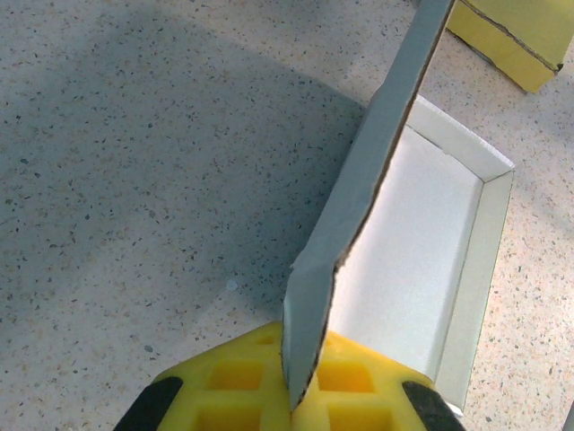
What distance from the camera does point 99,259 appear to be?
0.219 m

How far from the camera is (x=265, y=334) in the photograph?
0.082m

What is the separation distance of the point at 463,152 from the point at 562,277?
0.493 feet

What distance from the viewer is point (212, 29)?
269mm

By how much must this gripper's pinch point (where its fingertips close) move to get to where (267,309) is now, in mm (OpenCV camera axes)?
(-14, 30, 146)

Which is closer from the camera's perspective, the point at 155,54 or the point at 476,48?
the point at 155,54

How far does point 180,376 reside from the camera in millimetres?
64

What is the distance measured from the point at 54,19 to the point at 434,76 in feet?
1.004

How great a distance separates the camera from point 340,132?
280mm

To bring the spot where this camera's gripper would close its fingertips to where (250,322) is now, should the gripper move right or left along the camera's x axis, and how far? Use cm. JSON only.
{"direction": "left", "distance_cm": 2.6}

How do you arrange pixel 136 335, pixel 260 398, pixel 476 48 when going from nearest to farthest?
pixel 260 398 → pixel 136 335 → pixel 476 48

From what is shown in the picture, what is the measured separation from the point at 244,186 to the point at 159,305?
0.098m

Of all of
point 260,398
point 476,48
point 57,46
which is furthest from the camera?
point 476,48

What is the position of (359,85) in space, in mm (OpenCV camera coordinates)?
(61, -109, 293)

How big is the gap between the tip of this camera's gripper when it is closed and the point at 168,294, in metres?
0.154

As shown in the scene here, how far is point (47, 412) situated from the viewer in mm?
197

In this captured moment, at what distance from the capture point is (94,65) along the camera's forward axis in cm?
24.1

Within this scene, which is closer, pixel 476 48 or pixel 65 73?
pixel 65 73

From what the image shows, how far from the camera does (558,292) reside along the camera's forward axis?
0.305 m

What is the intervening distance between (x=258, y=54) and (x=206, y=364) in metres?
0.259

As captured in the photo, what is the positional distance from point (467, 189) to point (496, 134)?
3.01 inches

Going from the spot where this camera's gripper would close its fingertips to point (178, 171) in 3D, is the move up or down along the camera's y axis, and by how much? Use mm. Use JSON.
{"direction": "up", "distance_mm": 65}

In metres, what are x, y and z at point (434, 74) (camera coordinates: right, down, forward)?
(0.135, -0.129, 0.317)

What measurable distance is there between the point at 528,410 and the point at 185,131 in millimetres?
342

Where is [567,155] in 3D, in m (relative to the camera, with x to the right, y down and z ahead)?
(0.276, -0.058, 0.340)

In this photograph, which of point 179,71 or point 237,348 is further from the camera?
point 179,71

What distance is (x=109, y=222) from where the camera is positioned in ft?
0.737
